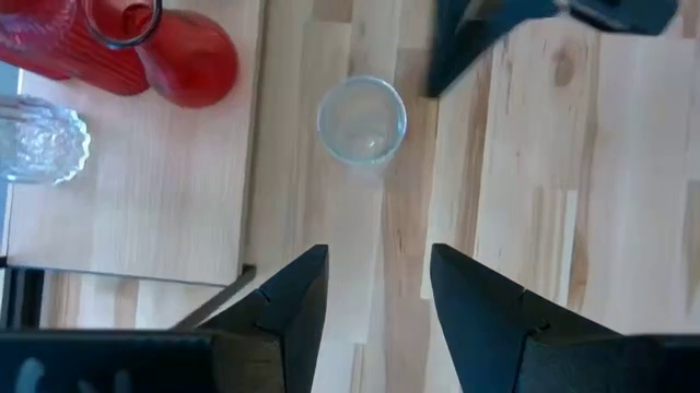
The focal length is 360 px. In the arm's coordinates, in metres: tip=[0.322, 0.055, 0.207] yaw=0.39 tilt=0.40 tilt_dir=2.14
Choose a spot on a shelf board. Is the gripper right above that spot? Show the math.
Shelf board: at (143, 197)
Going straight down, the gripper lands at: (382, 231)
Offset right in the picture ≈ -0.195 m
Offset up in the picture ≈ 0.030 m
Picture right, in the arm's axes = (cos(yaw), sin(yaw)) = (cos(0.39), sin(0.39)) = (0.925, 0.380)
Picture up, in the arm's axes = (-sin(yaw), cos(yaw)) = (-0.380, 0.925)
Move = offset right × picture right + offset up × picture up = -0.195 × (0.925, 0.380) + 0.030 × (-0.380, 0.925) = (-0.192, -0.046) m
New position = tip + move = (0.322, 0.055) + (-0.192, -0.046) = (0.130, 0.009) m
Distance to move = √((-0.192)² + (-0.046)²) = 0.197 m
Lined up (within 0.02 m)? 0.197 ≥ 0.02, so no
